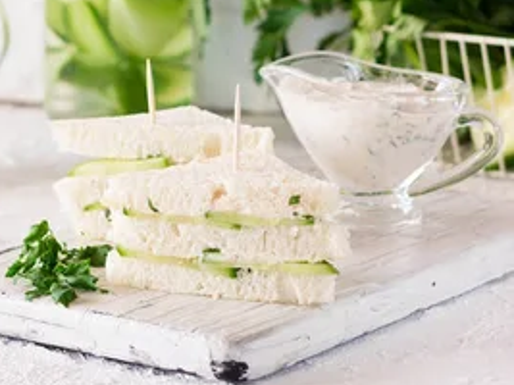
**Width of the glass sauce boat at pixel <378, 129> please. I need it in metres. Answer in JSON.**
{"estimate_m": 0.08}

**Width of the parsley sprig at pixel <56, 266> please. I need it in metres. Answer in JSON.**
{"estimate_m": 0.04}

